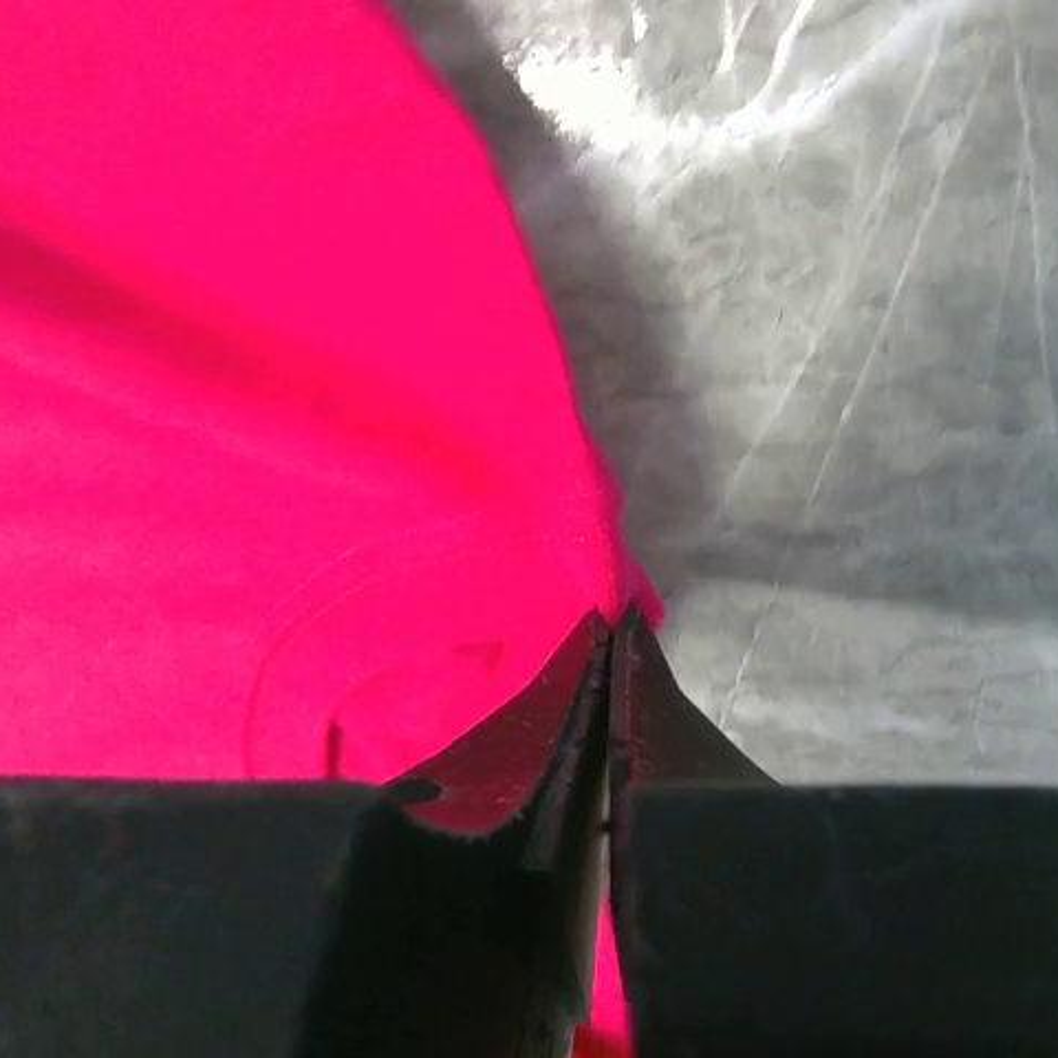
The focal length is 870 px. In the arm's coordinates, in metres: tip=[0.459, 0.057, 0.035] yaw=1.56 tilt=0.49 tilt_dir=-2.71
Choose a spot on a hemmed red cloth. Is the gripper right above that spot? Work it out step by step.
Hemmed red cloth: at (272, 505)
Where the gripper would land: (641, 580)
Error right in the image ~ -0.076 m
Error up in the image ~ 0.010 m
Image right, in the arm's axes = (cos(yaw), sin(yaw)) = (cos(1.56), sin(1.56)) = (0.011, 1.000)
Image up, in the arm's axes = (-sin(yaw), cos(yaw)) = (-1.000, 0.011)
Move = error right * image right + error up * image up = -0.076 * (0.011, 1.000) + 0.010 * (-1.000, 0.011) = (-0.011, -0.076) m
Target = tip + move = (0.459, 0.057) + (-0.011, -0.076) = (0.448, -0.019) m
Distance to move = sqrt((-0.011)**2 + (-0.076)**2) = 0.077 m
Lined up (within 0.02 m)? 0.077 >= 0.02, so no
